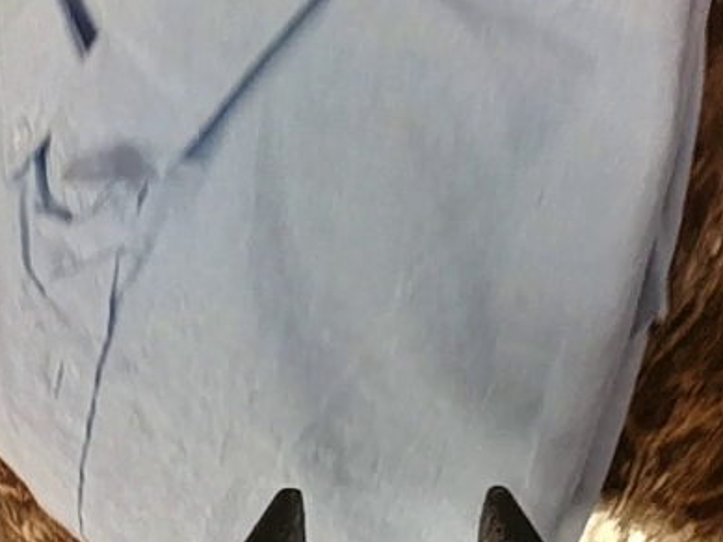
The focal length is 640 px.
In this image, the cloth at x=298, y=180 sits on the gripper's left.
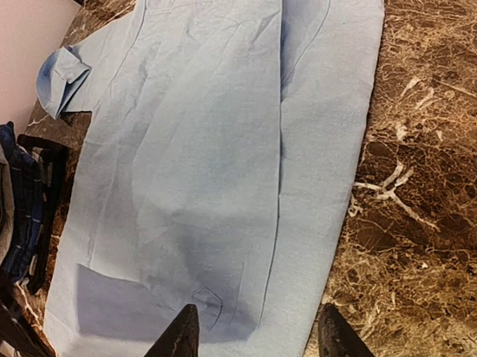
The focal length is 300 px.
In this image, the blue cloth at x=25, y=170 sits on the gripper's left.
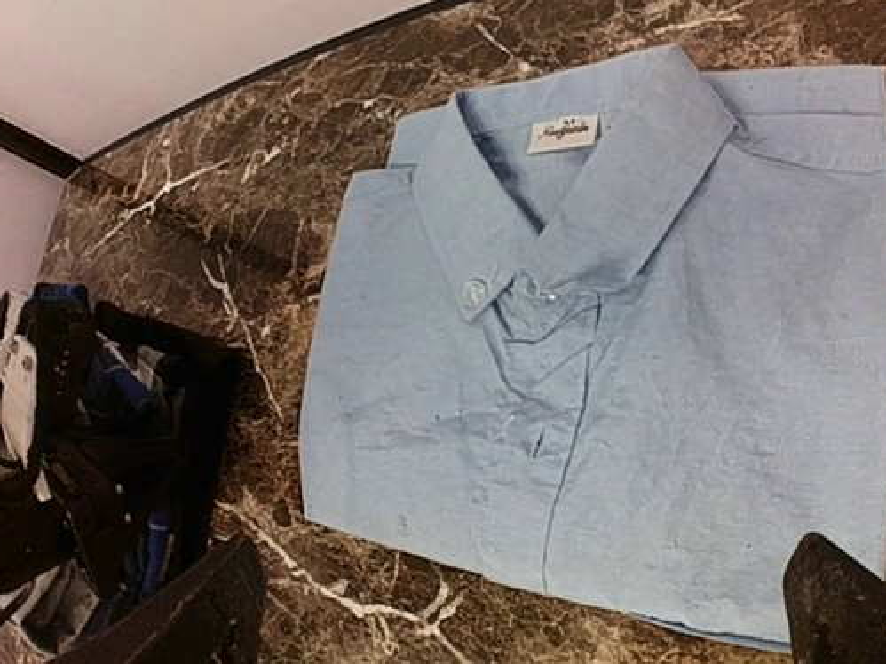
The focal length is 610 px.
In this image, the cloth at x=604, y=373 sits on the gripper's right.
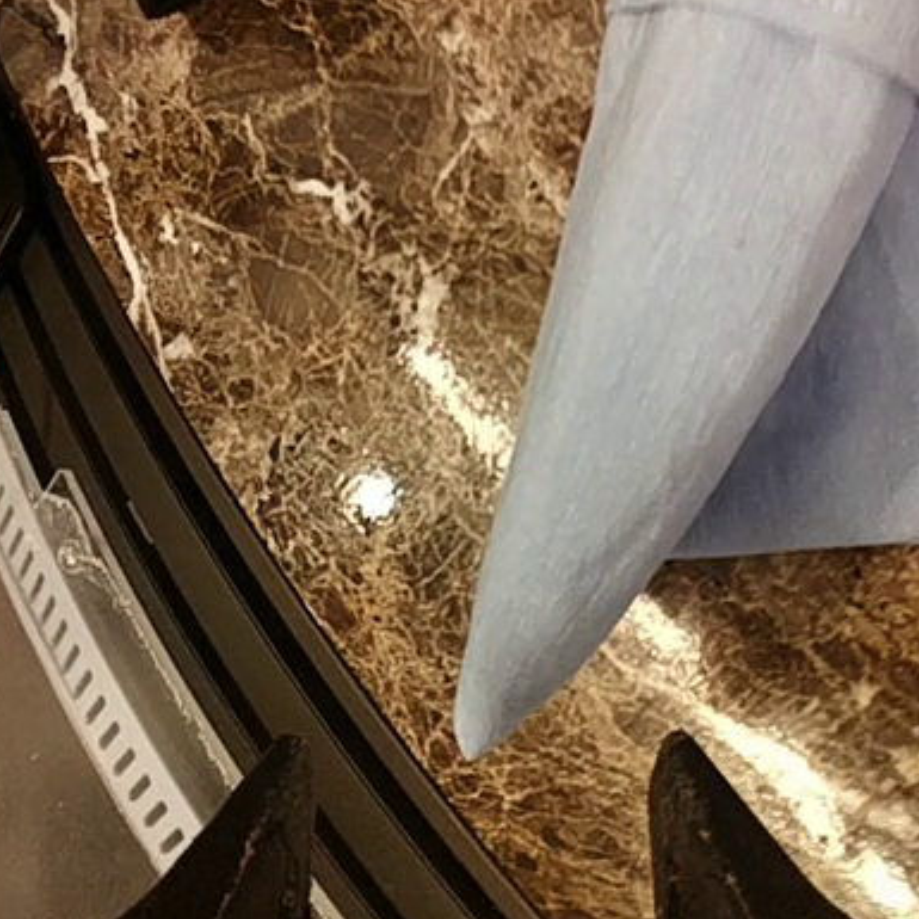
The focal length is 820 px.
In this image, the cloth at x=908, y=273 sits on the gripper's right.
